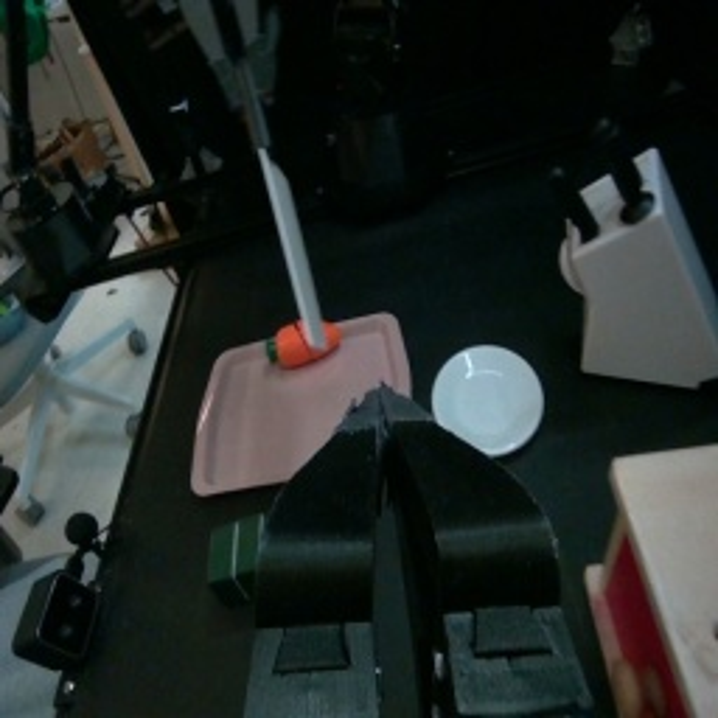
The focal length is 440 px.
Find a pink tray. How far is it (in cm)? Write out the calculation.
Location: (259, 422)
Endpoints: (198, 429), (408, 379)
Size in the image = √((408 − 198)² + (429 − 379)²) = 216 px
True size ≈ 23.2 cm
Distance = focal length × true size / size in the image = 440 × 23.2 / 216 = 47.3 cm
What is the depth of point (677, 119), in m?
0.660
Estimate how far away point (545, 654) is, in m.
0.069
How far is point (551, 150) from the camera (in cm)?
67.4
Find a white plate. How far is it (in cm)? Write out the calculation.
Location: (489, 396)
Endpoints: (445, 368), (537, 427)
Size in the image = √((537 − 445)² + (427 − 368)²) = 109 px
True size ≈ 9.9 cm
Distance = focal length × true size / size in the image = 440 × 9.9 / 109 = 40.0 cm
